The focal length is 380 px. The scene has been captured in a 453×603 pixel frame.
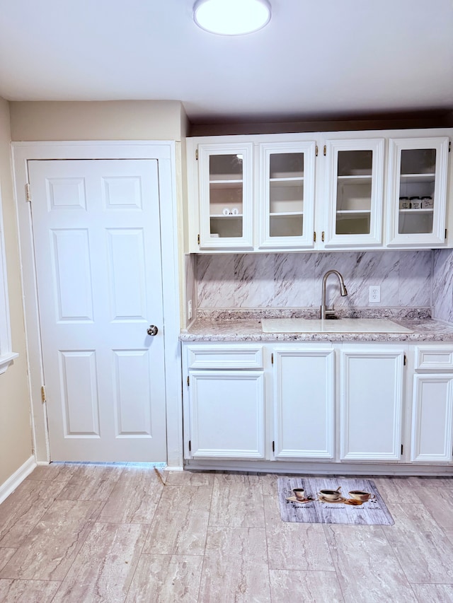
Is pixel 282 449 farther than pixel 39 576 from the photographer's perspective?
Yes

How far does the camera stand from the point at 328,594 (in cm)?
154

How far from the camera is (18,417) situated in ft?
7.73

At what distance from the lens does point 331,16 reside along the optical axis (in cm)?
148

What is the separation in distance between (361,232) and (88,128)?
71.7 inches

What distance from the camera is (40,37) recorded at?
1593 mm

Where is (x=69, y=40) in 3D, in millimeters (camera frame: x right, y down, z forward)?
(-674, -1123, 1625)

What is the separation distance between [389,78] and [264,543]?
8.14 feet

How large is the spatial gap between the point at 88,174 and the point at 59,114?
0.39m

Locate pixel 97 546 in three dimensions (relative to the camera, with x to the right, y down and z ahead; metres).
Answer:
(-0.63, 1.19, 1.83)

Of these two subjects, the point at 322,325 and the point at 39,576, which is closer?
the point at 39,576

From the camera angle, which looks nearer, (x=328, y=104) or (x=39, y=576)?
(x=39, y=576)

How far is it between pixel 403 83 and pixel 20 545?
123 inches

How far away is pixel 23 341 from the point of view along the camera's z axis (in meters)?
2.40

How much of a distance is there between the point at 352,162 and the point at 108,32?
158 centimetres

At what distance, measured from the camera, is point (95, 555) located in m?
1.77

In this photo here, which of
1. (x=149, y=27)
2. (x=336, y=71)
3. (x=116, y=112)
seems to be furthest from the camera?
(x=116, y=112)

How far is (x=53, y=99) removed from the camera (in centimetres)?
222

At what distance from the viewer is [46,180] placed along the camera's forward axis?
2318 millimetres

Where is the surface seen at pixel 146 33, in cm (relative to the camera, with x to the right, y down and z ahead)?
(-33, -112, 158)

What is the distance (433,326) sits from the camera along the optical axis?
2.48 m

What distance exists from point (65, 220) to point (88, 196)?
211 mm

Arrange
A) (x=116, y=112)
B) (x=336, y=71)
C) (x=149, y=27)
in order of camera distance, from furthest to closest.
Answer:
(x=116, y=112) > (x=336, y=71) > (x=149, y=27)
